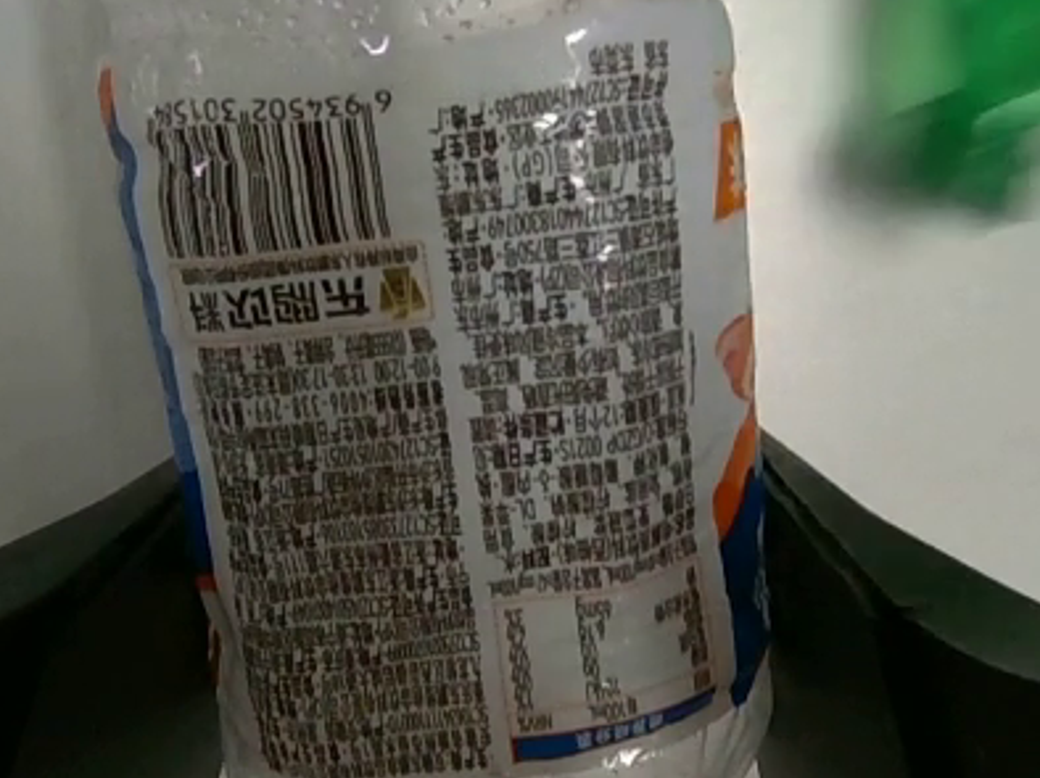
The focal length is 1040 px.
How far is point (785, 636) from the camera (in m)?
0.109
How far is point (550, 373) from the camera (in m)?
0.092
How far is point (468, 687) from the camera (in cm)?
9.6
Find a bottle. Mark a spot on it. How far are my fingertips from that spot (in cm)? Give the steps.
Where the fingertips would meet: at (500, 445), depth ≈ 14.9 cm
Bottle: at (465, 473), depth ≈ 9.2 cm
Forward = object depth − fingertip depth = 9.2 − 14.9 = -5.7 cm
Right of the fingertips ≈ -0.1 cm
Down from the fingertips ≈ -0.4 cm
Straight-line distance = √(forward² + right² + down²) = √((-5.7)² + (-0.1)² + (-0.4)²) = 5.7 cm
